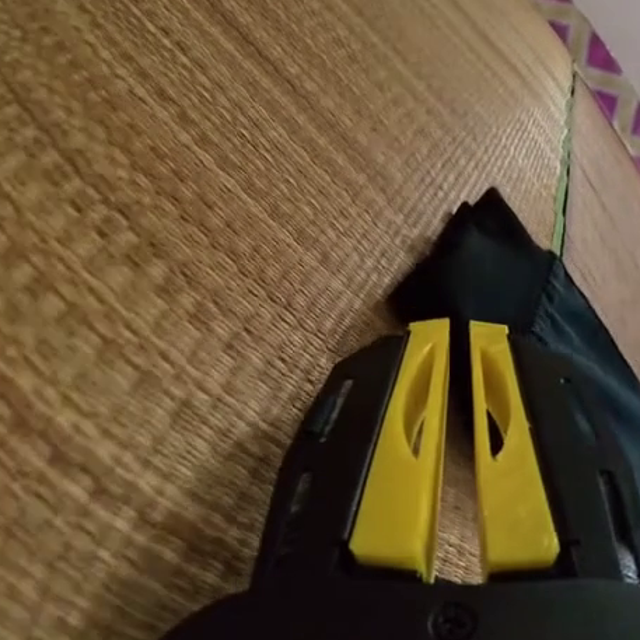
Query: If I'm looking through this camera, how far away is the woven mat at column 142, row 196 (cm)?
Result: 17.0
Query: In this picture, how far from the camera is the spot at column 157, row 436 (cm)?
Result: 14.3
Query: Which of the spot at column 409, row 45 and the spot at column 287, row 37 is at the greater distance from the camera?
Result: spot at column 409, row 45
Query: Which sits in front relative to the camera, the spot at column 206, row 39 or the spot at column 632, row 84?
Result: spot at column 206, row 39
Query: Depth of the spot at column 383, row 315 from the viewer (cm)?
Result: 21.7
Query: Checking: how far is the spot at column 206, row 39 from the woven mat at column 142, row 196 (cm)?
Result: 12.3
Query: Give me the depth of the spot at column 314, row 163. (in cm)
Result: 22.9
